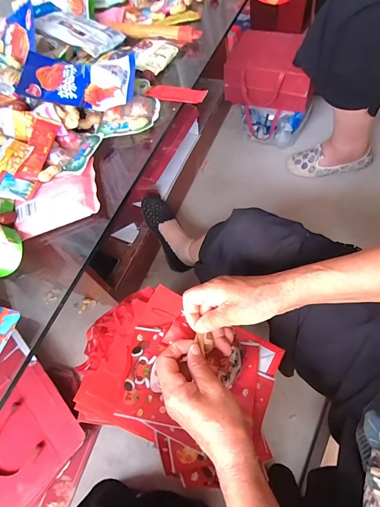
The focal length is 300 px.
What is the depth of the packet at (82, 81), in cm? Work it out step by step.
Opposite edges: (17, 85), (134, 86)
Actual size ≈ 18.9 cm
Size in pixels = √((134 − 17)² + (86 − 85)²) = 117 px
Depth = focal length × actual size / size in pixels = 300 × 18.9 / 117 = 48.5 cm
